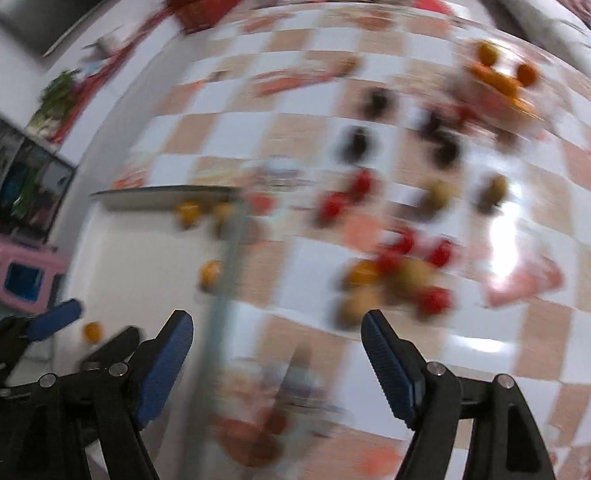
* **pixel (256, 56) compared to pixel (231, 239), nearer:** pixel (231, 239)
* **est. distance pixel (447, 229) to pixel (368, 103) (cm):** 14.8
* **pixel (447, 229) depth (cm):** 18.6
